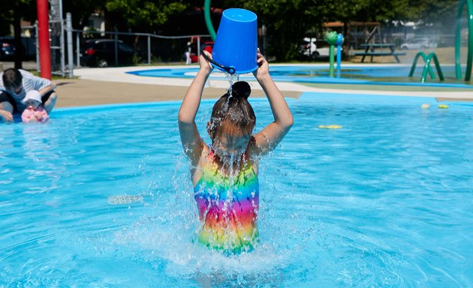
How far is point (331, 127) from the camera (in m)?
9.012
